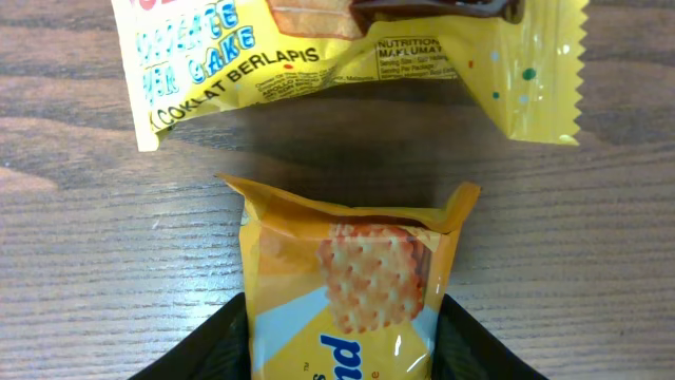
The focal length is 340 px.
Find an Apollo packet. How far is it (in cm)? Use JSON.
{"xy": [222, 54], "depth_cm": 6.8}
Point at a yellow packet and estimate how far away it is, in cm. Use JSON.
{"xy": [348, 265], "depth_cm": 7.6}
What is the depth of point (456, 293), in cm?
10.8
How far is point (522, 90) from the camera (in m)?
0.065
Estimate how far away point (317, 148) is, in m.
0.100
